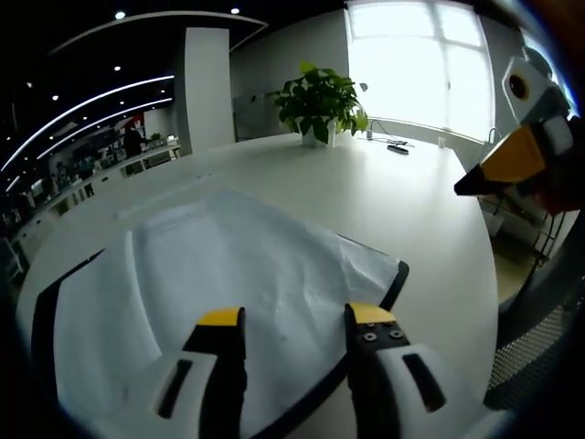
(1) For this image, determine the depth of point (x=195, y=194). Tell me briefly.
Solution: The depth is 13.7 in.
(2) How much distance separates the camera from point (x=333, y=58)? Tell me briefly.
Solution: 70.8 in.
(3) Which one's further back, point (x=239, y=302) or point (x=308, y=187)? Tell me briefly.
Solution: Point (x=308, y=187) lies farther out.
(4) Compared with point (x=363, y=208), is point (x=151, y=273) closer to the camera?
Solution: yep
(5) Depth to point (x=227, y=133), please. Tell me briefly.
Solution: Close to 102.1 in.
(6) If I drew a straight line from point (x=363, y=208) to point (x=227, y=133), how long would it be? Tell me briefly.
Solution: The distance is about 113.9 in.
(7) Could you tell me how far apart point (x=308, y=187) and point (x=333, y=58) really are? Tell me briefly.
Solution: About 99.8 in, straight-line.
